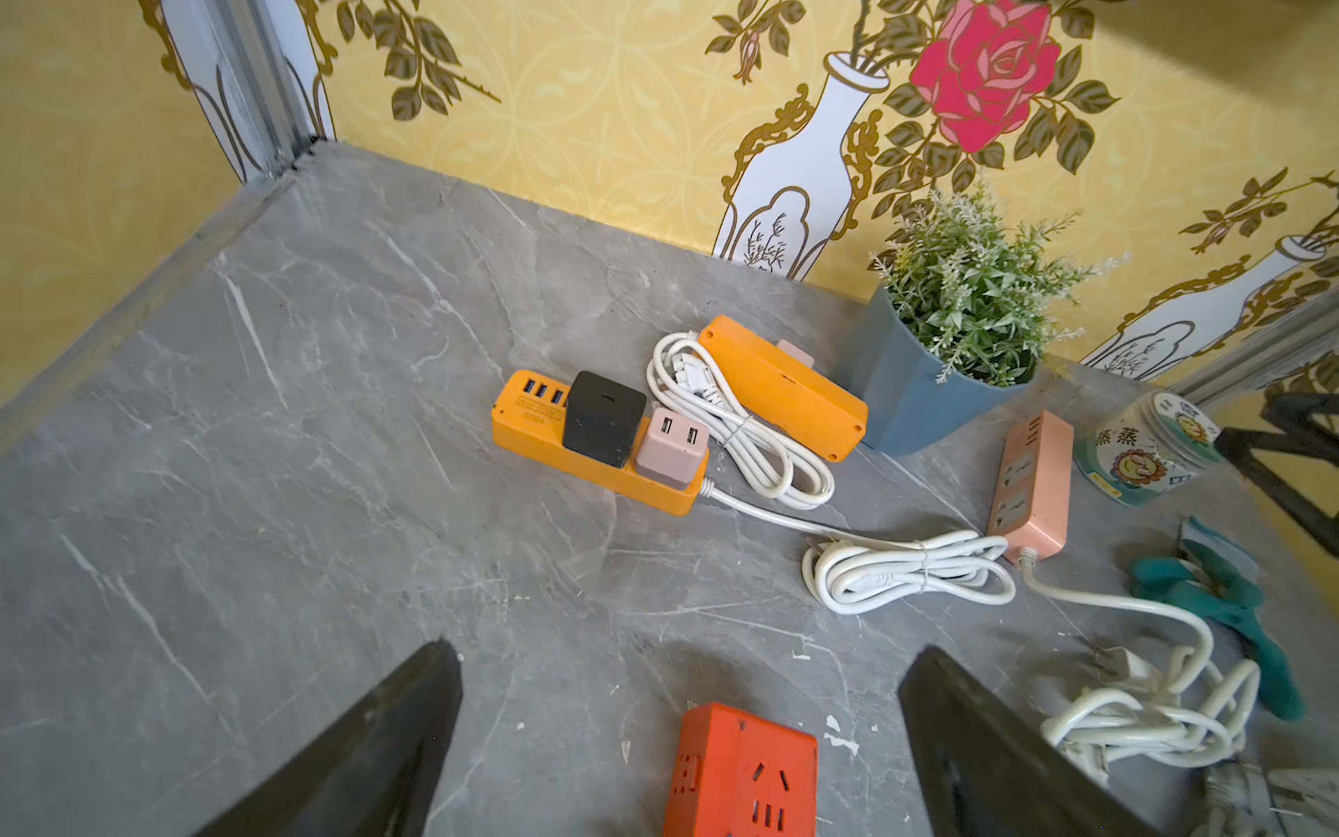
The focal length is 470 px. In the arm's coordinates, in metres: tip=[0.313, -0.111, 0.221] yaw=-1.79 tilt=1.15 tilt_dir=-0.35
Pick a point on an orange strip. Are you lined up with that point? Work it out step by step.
Orange strip: pixel (524, 427)
Where the gripper would land if it went straight down: (564, 747)
Offset right in the picture ≈ -0.055 m
Offset up in the picture ≈ 0.171 m
Picture right, in the arm's axes = (cos(yaw), sin(yaw)) = (cos(-1.79), sin(-1.79)) = (-0.217, -0.976)
Picture up, in the arm's axes = (-sin(yaw), cos(yaw)) = (0.976, -0.217)
Move = offset right * picture right + offset up * picture up = -0.055 * (-0.217, -0.976) + 0.171 * (0.976, -0.217) = (0.179, 0.017) m
Target = tip + move = (0.313, -0.111) + (0.179, 0.017) = (0.492, -0.094) m
Length of the move = sqrt(0.179^2 + 0.017^2) = 0.180 m
Lined up (within 0.02 m)? 0.180 >= 0.02, so no
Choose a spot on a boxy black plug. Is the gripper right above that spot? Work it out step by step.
Boxy black plug: pixel (604, 416)
Where the gripper would land if it went straight down: (564, 747)
Offset right in the picture ≈ -0.005 m (measured parallel to the ground, though from here the point appears right of the landing spot)
Offset up in the picture ≈ 0.155 m
Picture right, in the arm's axes = (cos(yaw), sin(yaw)) = (cos(-1.79), sin(-1.79)) = (-0.217, -0.976)
Picture up, in the arm's axes = (-sin(yaw), cos(yaw)) = (0.976, -0.217)
Move = offset right * picture right + offset up * picture up = -0.005 * (-0.217, -0.976) + 0.155 * (0.976, -0.217) = (0.152, -0.029) m
Target = tip + move = (0.313, -0.111) + (0.152, -0.029) = (0.465, -0.140) m
Length of the move = sqrt(0.152^2 + (-0.029)^2) = 0.155 m
Lined up (within 0.02 m)? 0.155 >= 0.02, so no
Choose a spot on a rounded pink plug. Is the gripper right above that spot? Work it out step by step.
Rounded pink plug: pixel (671, 451)
Where the gripper would land if it went straight down: (564, 747)
Offset right in the picture ≈ 0.041 m
Offset up in the picture ≈ 0.144 m
Picture right, in the arm's axes = (cos(yaw), sin(yaw)) = (cos(-1.79), sin(-1.79)) = (-0.217, -0.976)
Picture up, in the arm's axes = (-sin(yaw), cos(yaw)) = (0.976, -0.217)
Move = offset right * picture right + offset up * picture up = 0.041 * (-0.217, -0.976) + 0.144 * (0.976, -0.217) = (0.132, -0.071) m
Target = tip + move = (0.313, -0.111) + (0.132, -0.071) = (0.445, -0.182) m
Length of the move = sqrt(0.132^2 + (-0.071)^2) = 0.150 m
Lined up (within 0.02 m)? 0.150 >= 0.02, so no
